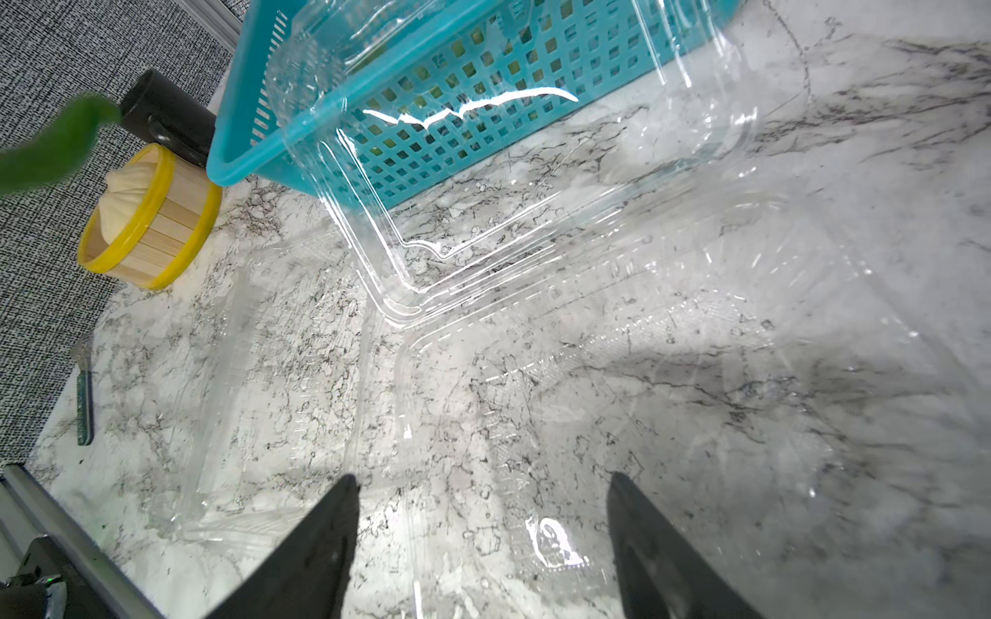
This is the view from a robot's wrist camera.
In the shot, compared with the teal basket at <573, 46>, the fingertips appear lower.
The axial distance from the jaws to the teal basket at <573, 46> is 0.173 m.
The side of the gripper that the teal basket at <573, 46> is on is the right.
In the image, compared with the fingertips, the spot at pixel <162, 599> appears lower.
